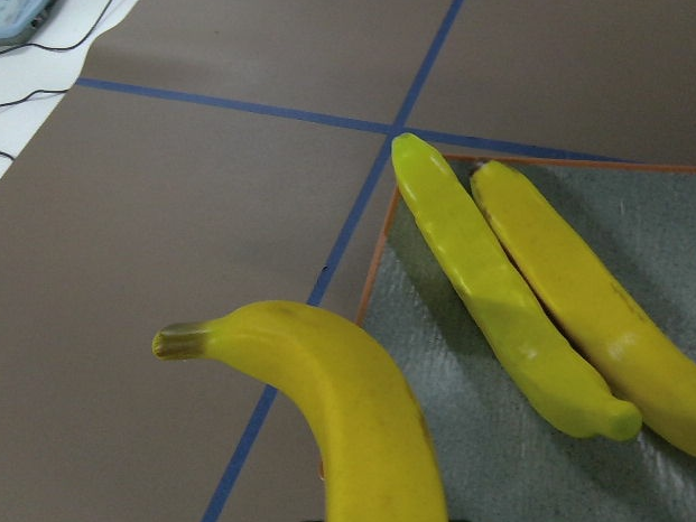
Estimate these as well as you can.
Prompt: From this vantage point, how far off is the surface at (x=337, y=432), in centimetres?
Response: 13.6 centimetres.

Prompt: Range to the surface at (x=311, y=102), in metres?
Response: 0.477 metres.

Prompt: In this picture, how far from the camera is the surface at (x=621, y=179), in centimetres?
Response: 30.0 centimetres.

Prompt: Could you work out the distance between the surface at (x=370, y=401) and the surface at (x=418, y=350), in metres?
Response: 0.146 metres.

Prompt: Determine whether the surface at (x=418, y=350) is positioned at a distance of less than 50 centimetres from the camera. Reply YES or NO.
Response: YES.

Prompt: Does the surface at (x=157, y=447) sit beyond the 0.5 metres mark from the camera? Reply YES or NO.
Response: NO.

